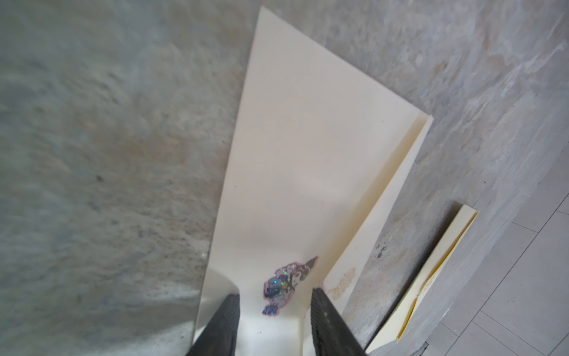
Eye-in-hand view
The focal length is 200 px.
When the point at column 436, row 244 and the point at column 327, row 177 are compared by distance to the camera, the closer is the point at column 327, row 177.
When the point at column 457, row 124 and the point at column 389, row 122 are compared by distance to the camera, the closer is the point at column 389, row 122.
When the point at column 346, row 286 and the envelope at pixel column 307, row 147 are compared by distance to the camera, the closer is the envelope at pixel column 307, row 147.
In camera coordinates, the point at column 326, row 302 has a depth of 8.8 centimeters.
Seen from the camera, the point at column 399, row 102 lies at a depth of 10.1 centimeters.
